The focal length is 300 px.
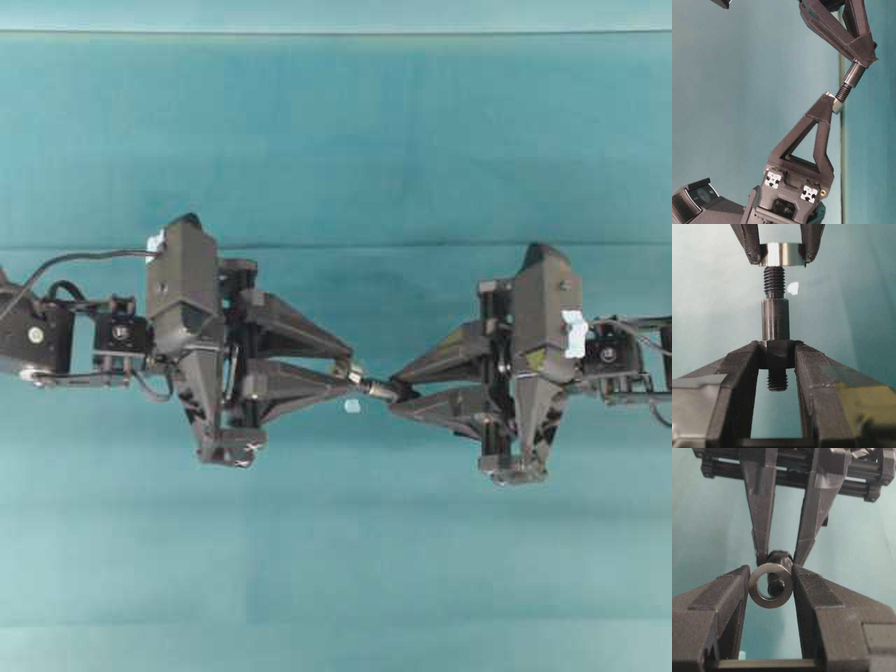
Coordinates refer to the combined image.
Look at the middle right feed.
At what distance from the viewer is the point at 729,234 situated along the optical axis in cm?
35.1

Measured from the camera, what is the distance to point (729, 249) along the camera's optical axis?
33.9cm

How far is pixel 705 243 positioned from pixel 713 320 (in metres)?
0.11

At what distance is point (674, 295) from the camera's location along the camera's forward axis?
1.051 ft

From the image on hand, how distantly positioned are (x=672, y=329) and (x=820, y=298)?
0.485 ft

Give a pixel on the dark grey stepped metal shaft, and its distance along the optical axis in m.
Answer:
[774, 320], 0.151 m

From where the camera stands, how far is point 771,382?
152 millimetres

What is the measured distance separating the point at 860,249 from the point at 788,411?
0.17 meters

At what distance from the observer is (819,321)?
0.897 feet

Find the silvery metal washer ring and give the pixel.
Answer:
[780,254]

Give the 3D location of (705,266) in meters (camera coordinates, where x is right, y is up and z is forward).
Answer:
(-0.086, 0.076, 0.333)

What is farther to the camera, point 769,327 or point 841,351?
point 841,351

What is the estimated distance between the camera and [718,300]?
0.31 meters

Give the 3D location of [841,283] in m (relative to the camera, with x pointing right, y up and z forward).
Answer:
(0.055, 0.050, 0.288)

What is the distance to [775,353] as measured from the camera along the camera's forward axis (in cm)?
14.9

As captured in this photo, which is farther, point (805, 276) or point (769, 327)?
point (805, 276)

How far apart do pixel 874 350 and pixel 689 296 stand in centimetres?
19.2

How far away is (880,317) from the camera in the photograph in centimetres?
26.3
